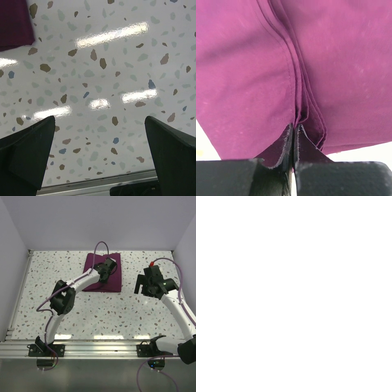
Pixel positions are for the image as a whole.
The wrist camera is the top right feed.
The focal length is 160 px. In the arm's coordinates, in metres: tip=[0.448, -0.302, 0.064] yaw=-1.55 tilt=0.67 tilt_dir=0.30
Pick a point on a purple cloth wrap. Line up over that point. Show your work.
Purple cloth wrap: at (359, 65)
Going straight down, the gripper lands at: (300, 118)
Error right in the image ~ 0.056 m
Error up in the image ~ 0.055 m
Image right, in the arm's axes = (cos(yaw), sin(yaw)) = (cos(-1.55), sin(-1.55)) = (0.021, -1.000)
Image up, in the arm's axes = (-sin(yaw), cos(yaw)) = (1.000, 0.021)
Move = error right * image right + error up * image up = 0.056 * (0.021, -1.000) + 0.055 * (1.000, 0.021) = (0.056, -0.055) m
New position = tip + move = (0.448, -0.302) + (0.056, -0.055) = (0.504, -0.357) m
Distance to move = sqrt(0.056**2 + (-0.055)**2) = 0.078 m
Lined up before moving (within 0.02 m)? 0.078 >= 0.02, so no
